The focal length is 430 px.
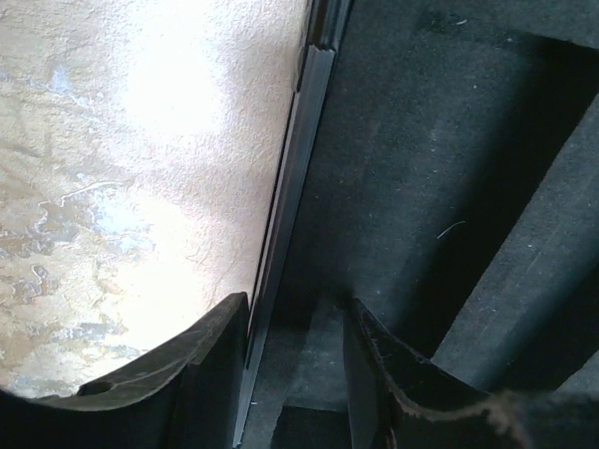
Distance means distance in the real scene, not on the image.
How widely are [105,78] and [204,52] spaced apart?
0.033 metres

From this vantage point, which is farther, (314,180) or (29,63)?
(29,63)

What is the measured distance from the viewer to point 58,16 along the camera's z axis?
0.407 ft

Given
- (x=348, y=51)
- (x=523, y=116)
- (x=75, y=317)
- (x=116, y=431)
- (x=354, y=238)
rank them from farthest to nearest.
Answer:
(x=75, y=317) > (x=354, y=238) > (x=523, y=116) > (x=348, y=51) > (x=116, y=431)

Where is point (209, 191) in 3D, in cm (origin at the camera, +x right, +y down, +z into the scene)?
(-3.3, -1.2, 16.0)

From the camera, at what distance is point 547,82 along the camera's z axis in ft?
0.328

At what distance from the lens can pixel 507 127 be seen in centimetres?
10.9

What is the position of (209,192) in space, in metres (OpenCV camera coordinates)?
(-0.033, -0.012, 0.161)

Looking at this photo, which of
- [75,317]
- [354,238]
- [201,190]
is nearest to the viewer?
[354,238]

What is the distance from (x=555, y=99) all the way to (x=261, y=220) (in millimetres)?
107

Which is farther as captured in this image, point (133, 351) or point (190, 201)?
point (133, 351)

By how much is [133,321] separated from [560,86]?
0.641 ft

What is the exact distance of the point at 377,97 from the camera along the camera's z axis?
0.084 metres

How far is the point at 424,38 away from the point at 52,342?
22.1cm

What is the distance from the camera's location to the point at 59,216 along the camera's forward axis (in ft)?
0.555

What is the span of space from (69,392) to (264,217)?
17.5 centimetres

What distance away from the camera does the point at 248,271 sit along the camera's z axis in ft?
0.610

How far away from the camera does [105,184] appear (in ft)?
0.523

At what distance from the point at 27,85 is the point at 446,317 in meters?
0.148

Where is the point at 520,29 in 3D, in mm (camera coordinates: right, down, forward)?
(40, -35, 76)

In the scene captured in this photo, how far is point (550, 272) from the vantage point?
0.139 m

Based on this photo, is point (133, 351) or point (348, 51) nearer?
point (348, 51)

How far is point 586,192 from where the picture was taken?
119 mm
